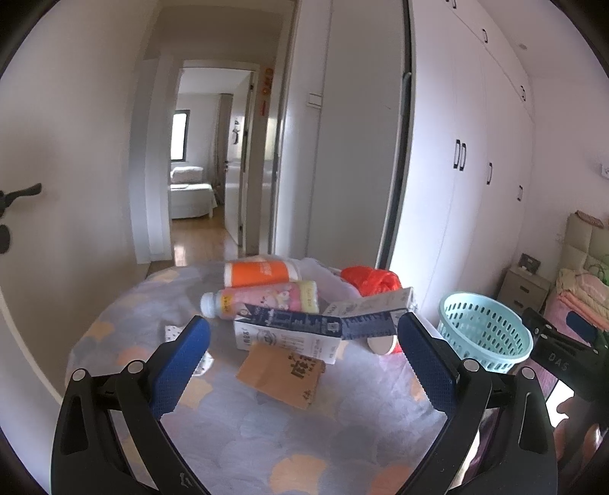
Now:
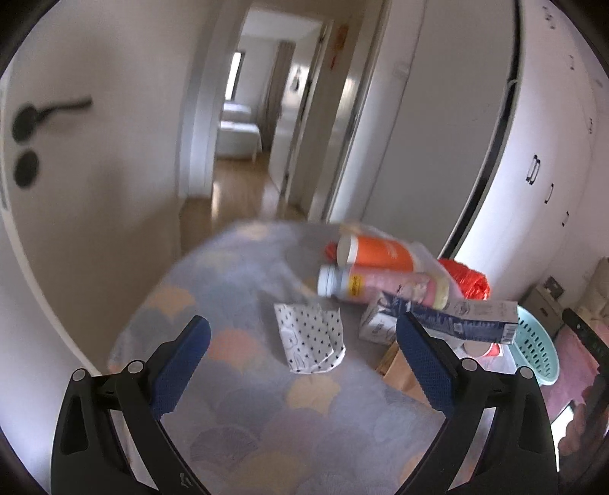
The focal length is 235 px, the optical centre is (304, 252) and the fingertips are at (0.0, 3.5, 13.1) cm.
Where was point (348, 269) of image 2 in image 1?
[221, 292]
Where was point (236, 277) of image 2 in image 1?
[146, 310]
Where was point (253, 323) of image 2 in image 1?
[152, 342]
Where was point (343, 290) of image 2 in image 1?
[218, 309]
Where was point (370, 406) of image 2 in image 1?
[238, 404]
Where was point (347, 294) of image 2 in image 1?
[222, 312]
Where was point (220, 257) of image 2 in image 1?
[136, 298]
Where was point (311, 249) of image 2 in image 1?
[212, 283]
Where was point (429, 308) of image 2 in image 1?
[297, 312]
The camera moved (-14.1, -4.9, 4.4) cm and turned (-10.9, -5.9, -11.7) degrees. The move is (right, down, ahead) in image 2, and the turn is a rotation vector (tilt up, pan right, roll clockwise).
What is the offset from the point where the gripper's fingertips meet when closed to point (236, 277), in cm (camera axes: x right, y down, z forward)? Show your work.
Same point in image 1: (146, 310)
Lens distortion: too large to triangulate
Depth by eye: about 29.5 cm
Right of the camera: about -8.8 cm
Down from the camera: about 3.3 cm
From the fingertips = (right, down, depth) - fingertips = (-8.8, 3.3, 29.5) - (0.0, 3.5, 13.1) = (-8.8, -0.2, 16.4) cm
Between the fingers? no
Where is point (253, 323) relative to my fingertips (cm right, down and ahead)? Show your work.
Same point in image 1: (152, 342)
Lens distortion: too large to triangulate
Depth by eye: about 24.5 cm
Right of the camera: about -5.6 cm
Down from the camera: about 7.9 cm
From the fingertips = (right, down, depth) - fingertips = (-5.6, 7.9, 24.5) - (0.0, 3.5, 13.1) = (-5.6, 4.4, 11.4) cm
Between the fingers? no
